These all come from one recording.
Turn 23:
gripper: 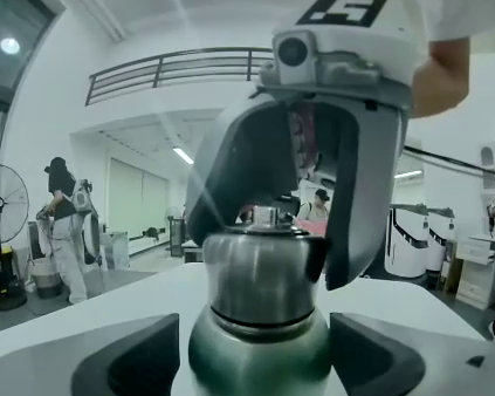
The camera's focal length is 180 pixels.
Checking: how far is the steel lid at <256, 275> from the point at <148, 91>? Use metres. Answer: roughly 3.48m
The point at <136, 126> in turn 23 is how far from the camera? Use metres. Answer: roughly 2.89m
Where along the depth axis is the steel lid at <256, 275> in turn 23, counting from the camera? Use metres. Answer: roughly 0.06m
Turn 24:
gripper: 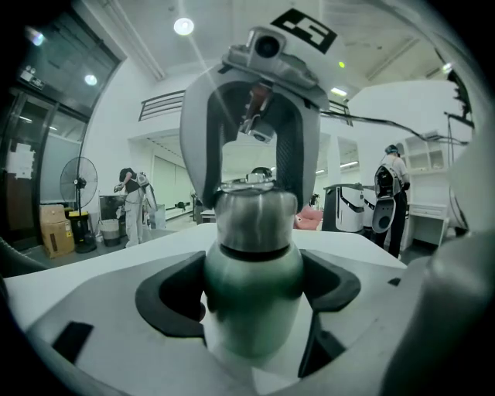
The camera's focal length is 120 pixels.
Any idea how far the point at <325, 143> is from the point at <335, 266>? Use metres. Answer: roughly 3.69m
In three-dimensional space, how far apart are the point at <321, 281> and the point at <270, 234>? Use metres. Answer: roughly 0.05m
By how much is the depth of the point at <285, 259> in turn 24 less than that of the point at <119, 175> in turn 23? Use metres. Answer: 3.93m
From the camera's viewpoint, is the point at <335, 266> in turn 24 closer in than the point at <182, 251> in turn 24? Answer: yes
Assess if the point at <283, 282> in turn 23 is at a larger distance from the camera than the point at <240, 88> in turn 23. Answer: no
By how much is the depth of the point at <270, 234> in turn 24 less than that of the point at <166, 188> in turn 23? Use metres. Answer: 5.16m
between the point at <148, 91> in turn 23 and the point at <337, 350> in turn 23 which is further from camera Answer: the point at <148, 91> in turn 23
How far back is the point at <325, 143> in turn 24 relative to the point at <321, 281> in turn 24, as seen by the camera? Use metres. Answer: roughly 2.70m
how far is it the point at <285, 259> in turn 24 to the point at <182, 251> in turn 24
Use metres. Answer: roughly 0.27m
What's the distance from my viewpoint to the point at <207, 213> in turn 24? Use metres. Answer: roughly 2.47m
